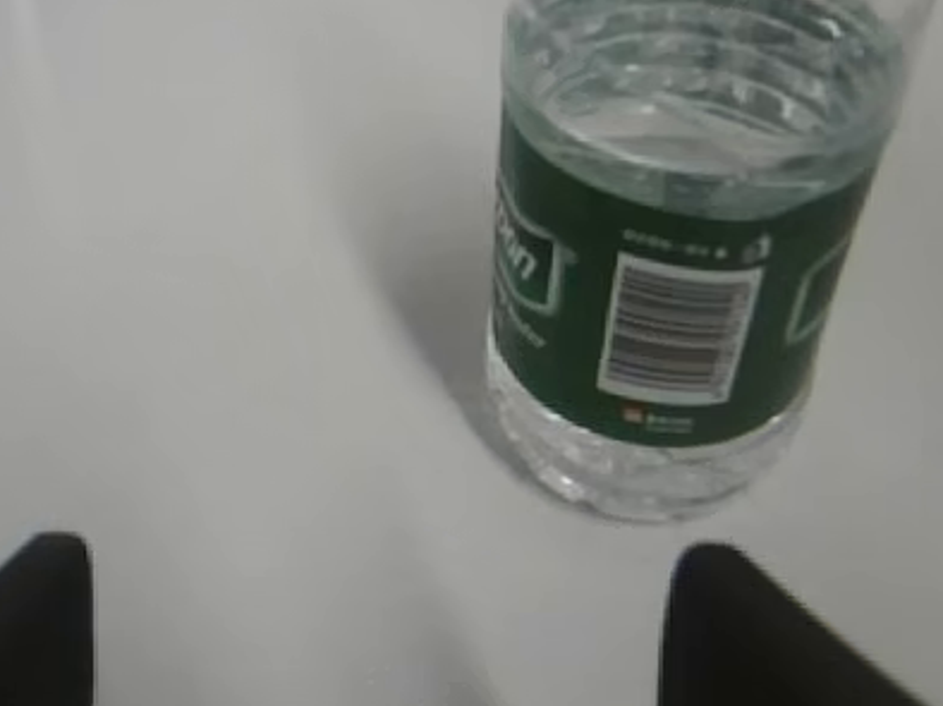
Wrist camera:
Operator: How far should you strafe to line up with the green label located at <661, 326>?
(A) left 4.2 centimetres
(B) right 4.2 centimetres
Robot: (B)
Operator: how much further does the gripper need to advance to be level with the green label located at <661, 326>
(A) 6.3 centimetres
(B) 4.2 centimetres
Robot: (A)
